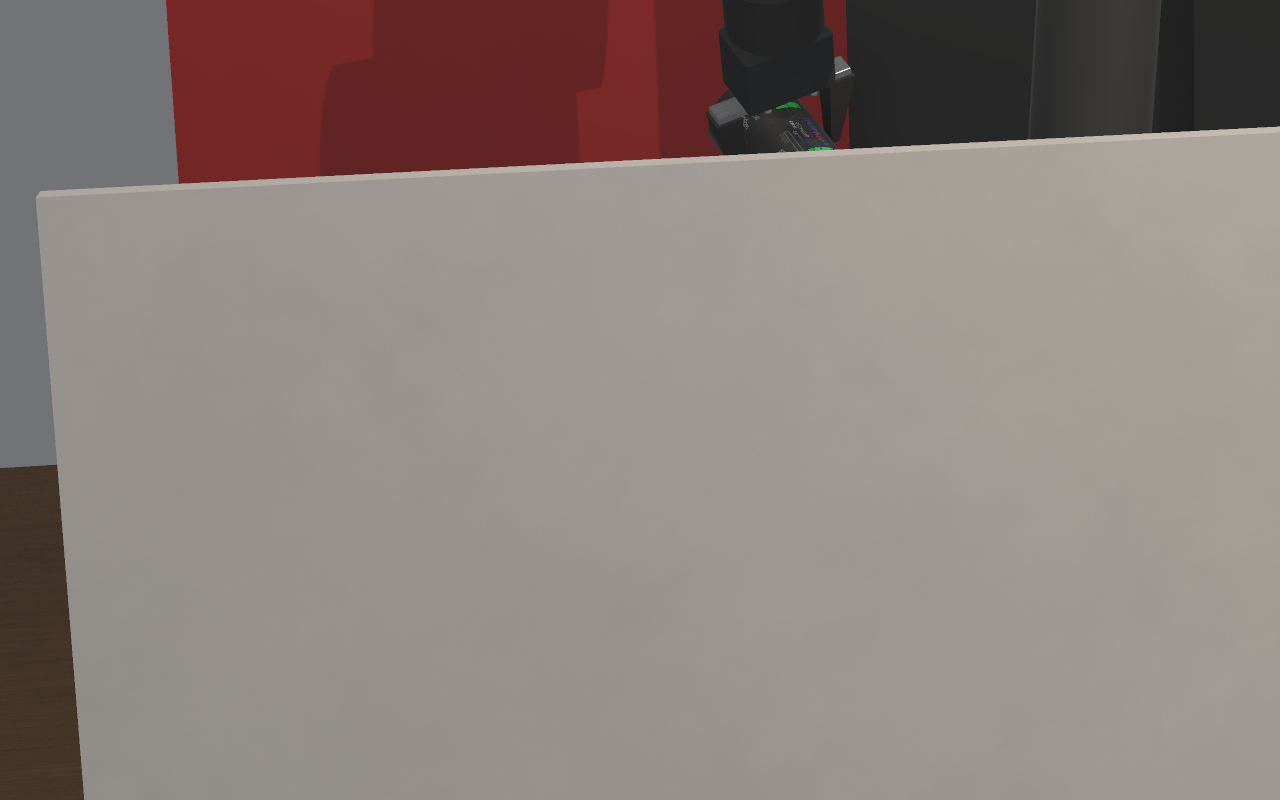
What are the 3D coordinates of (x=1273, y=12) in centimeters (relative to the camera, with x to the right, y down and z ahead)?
(40.7, -24.9, 188.7)

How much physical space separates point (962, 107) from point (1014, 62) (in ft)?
0.152

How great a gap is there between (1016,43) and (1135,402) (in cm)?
79.8

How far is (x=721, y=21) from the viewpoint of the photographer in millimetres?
2194

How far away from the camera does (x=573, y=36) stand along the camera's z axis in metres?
2.184

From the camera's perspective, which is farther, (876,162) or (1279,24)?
(1279,24)

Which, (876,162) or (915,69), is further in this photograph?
(915,69)

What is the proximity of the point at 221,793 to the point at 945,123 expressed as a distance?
94.3 cm

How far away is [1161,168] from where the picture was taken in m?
1.182

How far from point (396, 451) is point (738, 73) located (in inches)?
31.37

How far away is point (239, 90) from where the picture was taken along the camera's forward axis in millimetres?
2165

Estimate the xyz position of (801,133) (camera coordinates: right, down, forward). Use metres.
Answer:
(0.108, -0.179, 1.970)

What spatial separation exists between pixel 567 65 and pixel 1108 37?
64.0 cm

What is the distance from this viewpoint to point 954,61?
6.473ft

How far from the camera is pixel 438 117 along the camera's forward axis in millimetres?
2185

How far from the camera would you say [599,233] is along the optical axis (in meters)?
1.162

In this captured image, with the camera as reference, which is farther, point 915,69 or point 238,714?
point 915,69

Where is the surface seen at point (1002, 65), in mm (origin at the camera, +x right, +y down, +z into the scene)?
(242, -224, 1965)

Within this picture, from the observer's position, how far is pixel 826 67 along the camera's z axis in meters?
1.927

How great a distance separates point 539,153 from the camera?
7.213ft

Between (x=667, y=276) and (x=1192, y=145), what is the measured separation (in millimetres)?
218
